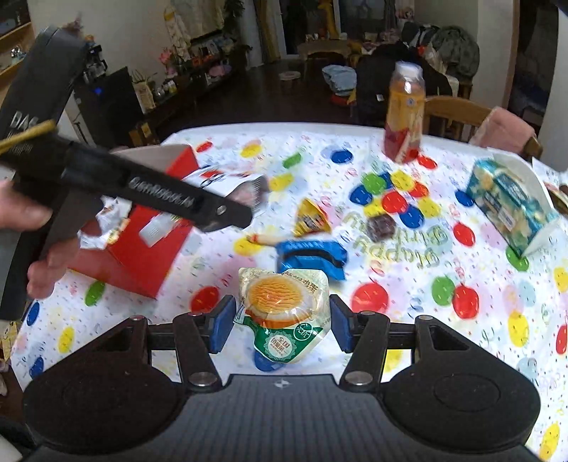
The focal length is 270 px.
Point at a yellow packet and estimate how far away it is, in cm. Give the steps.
Position in the image: (311, 217)
Endpoints: (307, 198), (312, 234)
Span in pixels = √((312 − 307)² + (234 − 198)²) = 36 px
True span ≈ 5.0 cm
Depth = focal length × true span / span in pixels = 270 × 5.0 / 36 = 37.5 cm
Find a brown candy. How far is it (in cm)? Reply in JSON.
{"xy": [382, 226], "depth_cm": 32.7}
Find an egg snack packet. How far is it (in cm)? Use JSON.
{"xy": [284, 306], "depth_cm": 12.2}
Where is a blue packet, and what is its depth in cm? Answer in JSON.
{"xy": [312, 258], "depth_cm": 29.4}
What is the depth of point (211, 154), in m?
0.550
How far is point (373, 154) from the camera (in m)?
0.468
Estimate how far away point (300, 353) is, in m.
0.117
